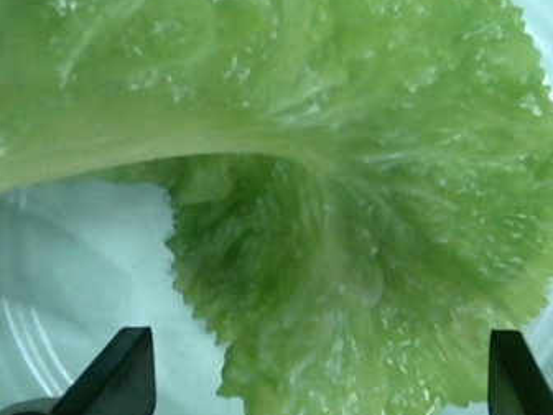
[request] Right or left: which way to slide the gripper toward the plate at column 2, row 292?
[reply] left
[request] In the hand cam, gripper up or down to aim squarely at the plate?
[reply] up
